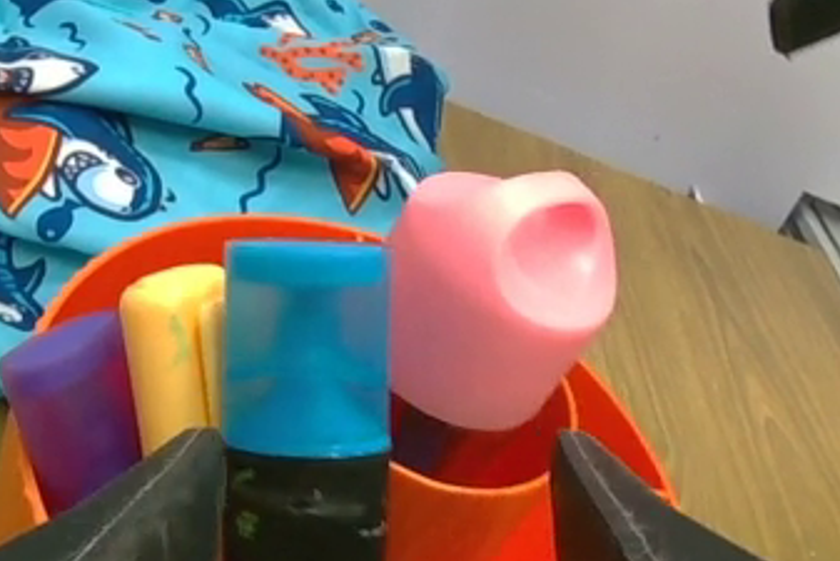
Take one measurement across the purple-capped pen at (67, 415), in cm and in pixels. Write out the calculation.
Physical size ≈ 1.9 cm
Edge pixels: (21, 432), (131, 393)
Apparent size = √((131 - 21)² + (432 - 393)²) = 117 px
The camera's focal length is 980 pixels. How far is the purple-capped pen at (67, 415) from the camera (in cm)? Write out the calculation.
Distance from the camera = focal length · physical size / apparent size = 980 · 1.9 / 117 = 15.9 cm
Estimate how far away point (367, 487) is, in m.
0.155
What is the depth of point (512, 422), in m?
0.179
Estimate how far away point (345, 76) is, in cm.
43.3
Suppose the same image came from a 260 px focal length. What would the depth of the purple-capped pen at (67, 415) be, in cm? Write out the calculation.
Distance from the camera = focal length · physical size / apparent size = 260 · 1.9 / 117 = 4.2 cm
